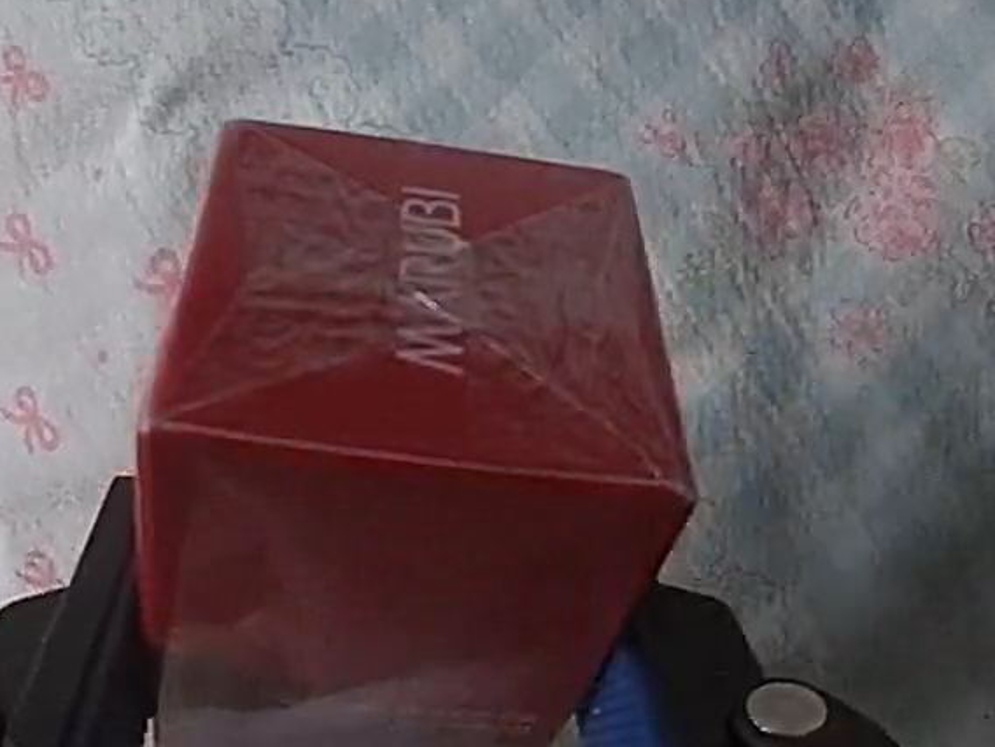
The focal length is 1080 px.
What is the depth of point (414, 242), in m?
0.098
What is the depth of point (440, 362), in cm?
8.6
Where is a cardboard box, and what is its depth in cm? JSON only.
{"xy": [414, 472], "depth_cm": 7.8}
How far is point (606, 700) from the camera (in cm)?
9.4
